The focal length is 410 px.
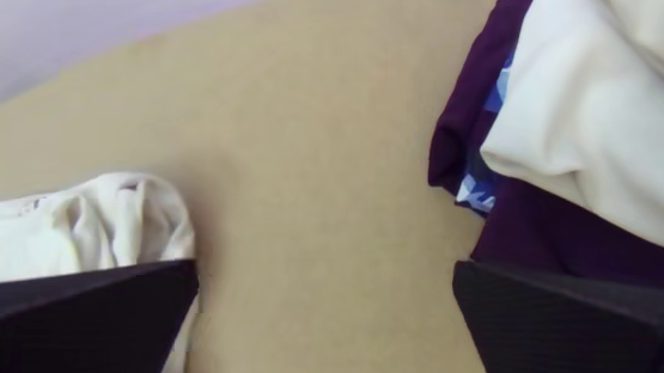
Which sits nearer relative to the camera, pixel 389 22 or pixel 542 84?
pixel 542 84

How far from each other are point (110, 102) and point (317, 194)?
0.779 feet

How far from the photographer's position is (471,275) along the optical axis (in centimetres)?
9.7

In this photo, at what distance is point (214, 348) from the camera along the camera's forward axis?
26.2 cm

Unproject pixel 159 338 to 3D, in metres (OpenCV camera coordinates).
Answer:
(-0.039, 0.035, 0.083)

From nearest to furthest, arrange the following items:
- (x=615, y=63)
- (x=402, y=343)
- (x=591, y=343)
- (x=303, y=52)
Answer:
(x=591, y=343) < (x=615, y=63) < (x=402, y=343) < (x=303, y=52)

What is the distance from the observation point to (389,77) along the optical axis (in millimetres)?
310

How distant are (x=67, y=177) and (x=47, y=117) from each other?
98 mm

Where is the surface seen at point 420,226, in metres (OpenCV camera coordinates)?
(0.058, 0.027, 0.267)

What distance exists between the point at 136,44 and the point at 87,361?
403mm

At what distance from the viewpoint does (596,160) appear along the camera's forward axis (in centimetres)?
14.5

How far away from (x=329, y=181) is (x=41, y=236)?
10.13 inches

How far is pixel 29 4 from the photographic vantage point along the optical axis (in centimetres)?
40.0

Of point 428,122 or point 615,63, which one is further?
point 428,122

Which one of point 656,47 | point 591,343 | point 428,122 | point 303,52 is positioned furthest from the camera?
point 303,52

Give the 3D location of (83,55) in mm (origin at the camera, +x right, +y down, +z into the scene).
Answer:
(-376, -194, 516)

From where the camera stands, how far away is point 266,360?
0.833ft

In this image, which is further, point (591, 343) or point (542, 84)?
point (542, 84)

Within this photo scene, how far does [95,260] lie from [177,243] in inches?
2.47

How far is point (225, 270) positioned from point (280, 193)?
0.224ft

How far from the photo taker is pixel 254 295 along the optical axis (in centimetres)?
27.1

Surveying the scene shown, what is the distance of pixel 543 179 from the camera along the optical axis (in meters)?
0.159

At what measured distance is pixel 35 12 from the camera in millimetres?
417
